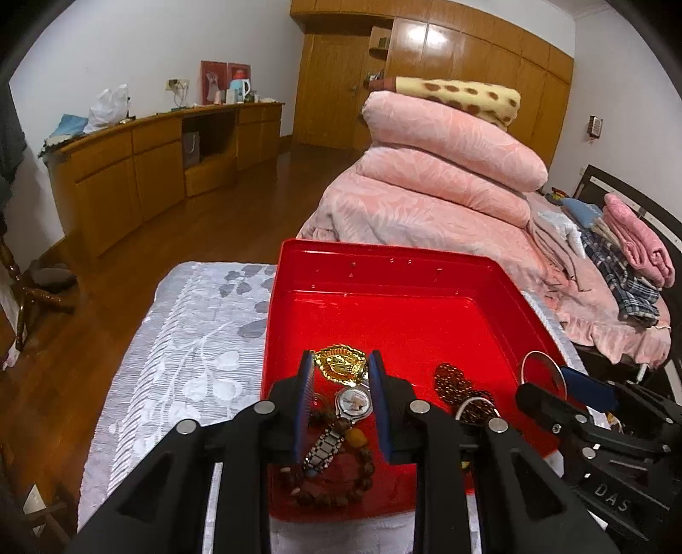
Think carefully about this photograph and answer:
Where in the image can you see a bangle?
(538, 362)

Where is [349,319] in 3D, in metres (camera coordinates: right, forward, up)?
(0.009, 0.268, -0.030)

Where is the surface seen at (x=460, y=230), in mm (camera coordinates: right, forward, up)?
(325, 651, 163)

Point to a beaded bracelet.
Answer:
(327, 495)

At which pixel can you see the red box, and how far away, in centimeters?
(400, 256), 26.8 centimeters

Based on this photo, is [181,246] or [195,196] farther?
[195,196]

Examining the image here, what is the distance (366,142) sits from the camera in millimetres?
3155

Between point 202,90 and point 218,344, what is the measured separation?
240.3 cm

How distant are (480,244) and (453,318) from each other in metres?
0.438

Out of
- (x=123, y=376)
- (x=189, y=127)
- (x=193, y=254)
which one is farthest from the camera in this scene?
(x=189, y=127)

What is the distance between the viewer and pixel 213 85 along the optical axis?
155.6 cm

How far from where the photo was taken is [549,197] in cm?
163.2

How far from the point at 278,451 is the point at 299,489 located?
0.369ft

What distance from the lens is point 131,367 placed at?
175 millimetres

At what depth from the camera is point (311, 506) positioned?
0.127 m

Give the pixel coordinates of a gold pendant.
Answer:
[339,367]

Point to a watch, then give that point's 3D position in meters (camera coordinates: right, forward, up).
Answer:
[351, 402], at (0.008, 0.187, -0.086)

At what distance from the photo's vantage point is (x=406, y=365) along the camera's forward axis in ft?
0.763

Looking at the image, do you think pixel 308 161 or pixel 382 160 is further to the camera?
pixel 308 161

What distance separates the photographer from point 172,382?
17.7 cm

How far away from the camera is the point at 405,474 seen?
153mm

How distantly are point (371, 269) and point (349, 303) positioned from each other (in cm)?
4.3
